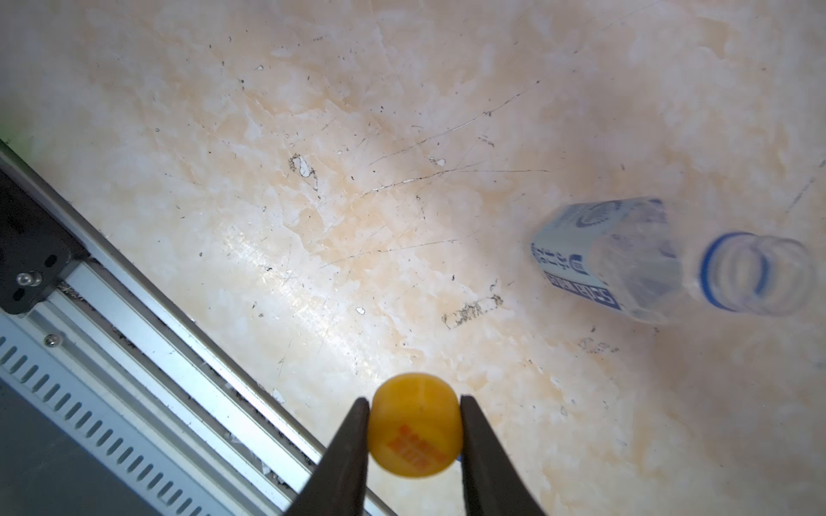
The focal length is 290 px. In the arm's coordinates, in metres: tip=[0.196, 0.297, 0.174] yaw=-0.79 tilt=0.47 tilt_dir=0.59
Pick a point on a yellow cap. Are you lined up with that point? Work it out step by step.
Yellow cap: at (416, 436)
Going straight down, the gripper lands at: (417, 418)
Error right in the picture ~ -0.002 m
Error up in the picture ~ 0.004 m
Picture right, in the arm's axes = (cos(yaw), sin(yaw)) = (cos(-0.79), sin(-0.79)) = (0.704, -0.710)
Picture up, in the arm's axes = (-sin(yaw), cos(yaw)) = (0.710, 0.704)
Move = error right * picture right + error up * picture up = -0.002 * (0.704, -0.710) + 0.004 * (0.710, 0.704) = (0.001, 0.004) m
New position = tip + move = (0.196, 0.297) + (0.001, 0.004) = (0.197, 0.301) m
Distance to move = sqrt(0.001**2 + 0.004**2) = 0.004 m
Lined up (within 0.02 m)? 0.004 < 0.02, so yes
